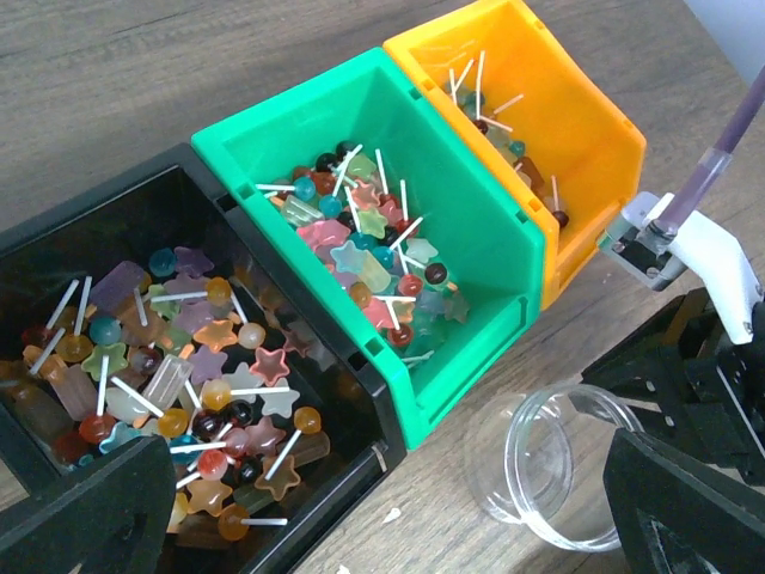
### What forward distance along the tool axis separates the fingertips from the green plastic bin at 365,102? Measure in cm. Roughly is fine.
It's 23 cm.

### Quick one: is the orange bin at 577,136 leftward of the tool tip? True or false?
false

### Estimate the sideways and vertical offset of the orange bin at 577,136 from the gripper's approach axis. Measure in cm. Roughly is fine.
The gripper should go 13 cm to the right and 3 cm up.

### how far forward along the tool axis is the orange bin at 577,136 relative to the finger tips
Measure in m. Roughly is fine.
0.27 m in the pointing direction.

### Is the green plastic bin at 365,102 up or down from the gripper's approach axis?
Move the gripper up.

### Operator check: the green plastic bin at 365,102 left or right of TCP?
It's left for the green plastic bin at 365,102.

